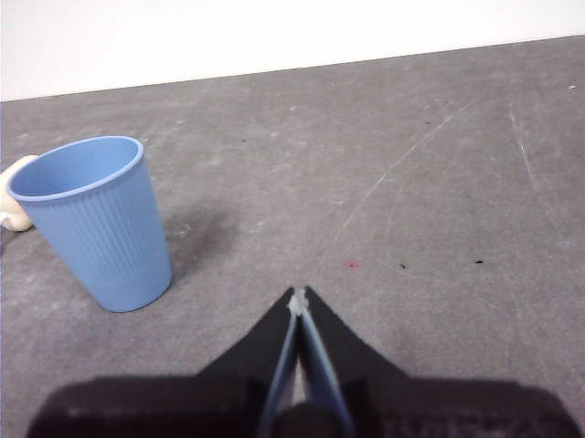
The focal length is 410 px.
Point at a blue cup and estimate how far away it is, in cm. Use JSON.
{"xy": [86, 195], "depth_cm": 23.4}
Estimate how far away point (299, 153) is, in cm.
46.1
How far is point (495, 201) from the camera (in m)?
0.34
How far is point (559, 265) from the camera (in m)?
0.28
